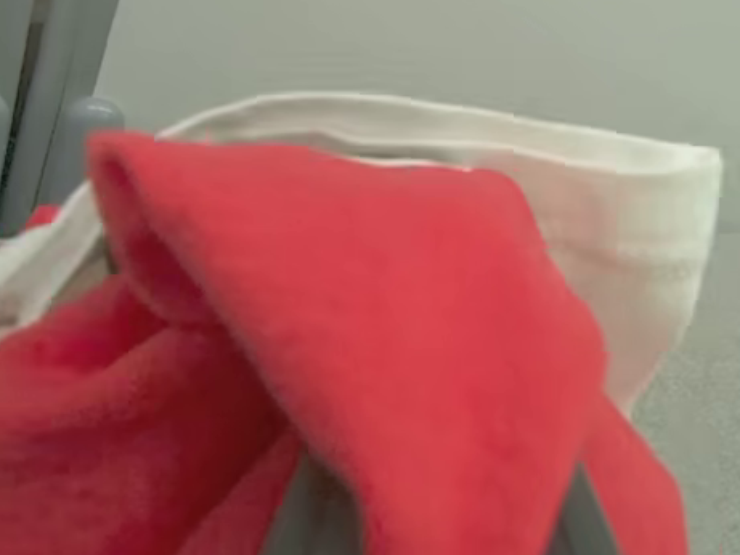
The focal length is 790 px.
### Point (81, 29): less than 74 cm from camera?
yes

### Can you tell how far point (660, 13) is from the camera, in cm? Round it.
roughly 66 cm

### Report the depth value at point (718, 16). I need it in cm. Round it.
roughly 69 cm

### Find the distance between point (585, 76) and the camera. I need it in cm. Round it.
roughly 69 cm

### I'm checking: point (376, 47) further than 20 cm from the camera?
yes

